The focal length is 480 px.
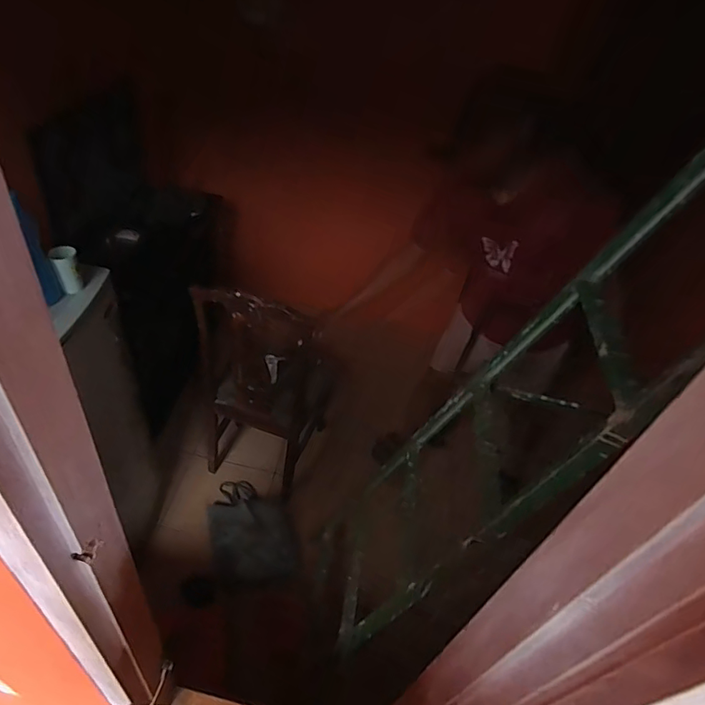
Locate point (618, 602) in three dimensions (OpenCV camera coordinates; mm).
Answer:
(153, 152, 298)

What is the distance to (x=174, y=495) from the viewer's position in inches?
72.20

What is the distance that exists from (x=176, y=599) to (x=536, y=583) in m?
1.612

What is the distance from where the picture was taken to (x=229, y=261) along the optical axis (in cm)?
231.4

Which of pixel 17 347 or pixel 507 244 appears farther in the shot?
pixel 507 244

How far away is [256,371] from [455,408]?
2.483 feet

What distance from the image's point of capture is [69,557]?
1.249ft

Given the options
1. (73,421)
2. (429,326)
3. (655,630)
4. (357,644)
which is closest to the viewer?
(655,630)

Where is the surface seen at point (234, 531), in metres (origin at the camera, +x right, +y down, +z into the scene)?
(-0.460, 0.685, 1.702)

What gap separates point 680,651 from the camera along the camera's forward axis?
0.784 ft

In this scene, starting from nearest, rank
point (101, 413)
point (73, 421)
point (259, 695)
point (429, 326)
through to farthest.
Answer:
point (73, 421) → point (101, 413) → point (259, 695) → point (429, 326)

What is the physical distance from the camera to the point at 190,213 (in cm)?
218.3

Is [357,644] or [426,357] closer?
[357,644]

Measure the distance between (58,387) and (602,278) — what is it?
927 millimetres

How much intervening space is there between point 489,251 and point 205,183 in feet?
4.152

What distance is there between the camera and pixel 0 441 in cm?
27.7

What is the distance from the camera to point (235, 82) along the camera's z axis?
205.3cm

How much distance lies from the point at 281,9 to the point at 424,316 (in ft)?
3.876

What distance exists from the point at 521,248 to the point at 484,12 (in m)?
0.644

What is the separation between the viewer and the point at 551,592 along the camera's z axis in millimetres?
355

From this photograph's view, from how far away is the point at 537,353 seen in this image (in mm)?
1753

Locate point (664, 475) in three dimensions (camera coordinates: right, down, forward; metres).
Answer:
(0.162, 0.070, 0.284)

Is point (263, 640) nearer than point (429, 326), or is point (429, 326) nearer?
point (263, 640)
